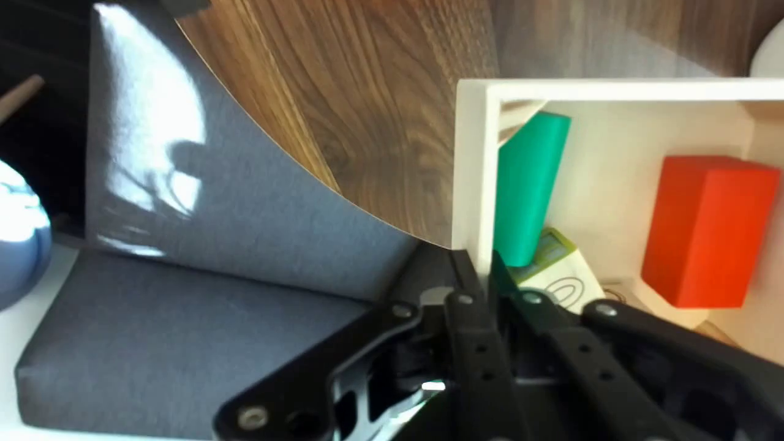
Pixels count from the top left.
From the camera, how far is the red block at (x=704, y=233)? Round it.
About 19 centimeters.
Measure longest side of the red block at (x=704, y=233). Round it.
Looks like 7 centimeters.
